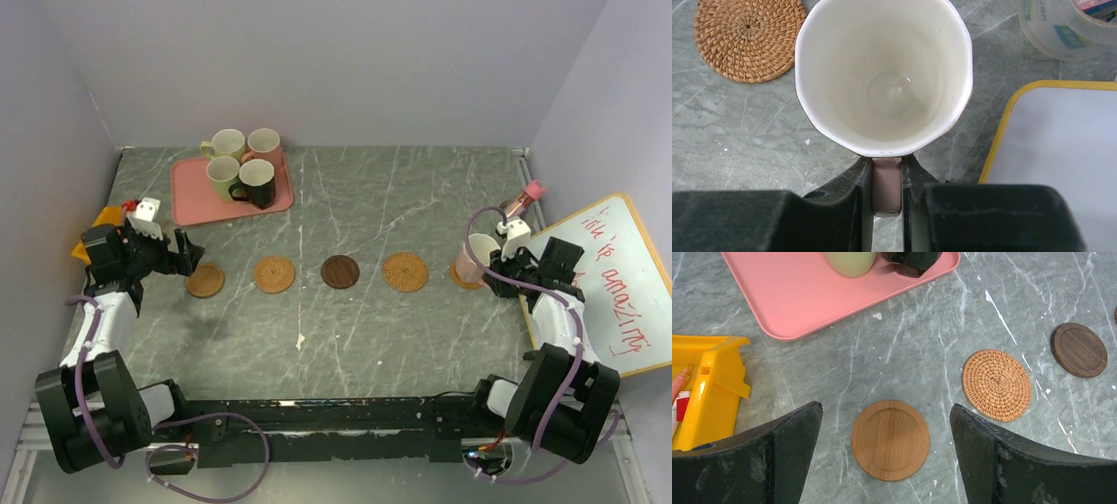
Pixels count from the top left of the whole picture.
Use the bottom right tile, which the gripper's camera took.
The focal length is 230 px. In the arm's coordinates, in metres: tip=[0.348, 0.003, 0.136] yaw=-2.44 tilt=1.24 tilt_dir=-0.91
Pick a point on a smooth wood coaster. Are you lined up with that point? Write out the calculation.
Smooth wood coaster: at (890, 440)
Going straight down, the gripper lands at: (875, 429)
Offset right in the image ≈ 0.018 m
Offset up in the image ≈ -0.011 m
Image right, in the arm's axes = (cos(yaw), sin(yaw)) = (cos(-2.44), sin(-2.44)) = (-0.764, -0.645)
Image up, in the arm's axes = (-sin(yaw), cos(yaw)) = (0.645, -0.764)
Move = offset right * image right + offset up * image up = 0.018 * (-0.764, -0.645) + (-0.011) * (0.645, -0.764) = (-0.021, -0.003) m
Goal = tip + move = (0.348, 0.003) + (-0.021, -0.003) = (0.327, 0.000) m
Length of the move = sqrt((-0.021)^2 + (-0.003)^2) = 0.021 m
Lined up (within 0.02 m)? 0.021 >= 0.02, so no
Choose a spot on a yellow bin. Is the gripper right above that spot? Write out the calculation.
Yellow bin: at (709, 383)
Going straight down, the gripper lands at: (875, 429)
Offset right in the image ≈ -0.140 m
Offset up in the image ≈ 0.022 m
Image right, in the arm's axes = (cos(yaw), sin(yaw)) = (cos(-2.44), sin(-2.44)) = (-0.764, -0.645)
Image up, in the arm's axes = (-sin(yaw), cos(yaw)) = (0.645, -0.764)
Move = offset right * image right + offset up * image up = -0.140 * (-0.764, -0.645) + 0.022 * (0.645, -0.764) = (0.121, 0.073) m
Goal = tip + move = (0.348, 0.003) + (0.121, 0.073) = (0.469, 0.076) m
Length of the move = sqrt(0.121^2 + 0.073^2) = 0.141 m
Lined up (within 0.02 m)? 0.141 >= 0.02, so no
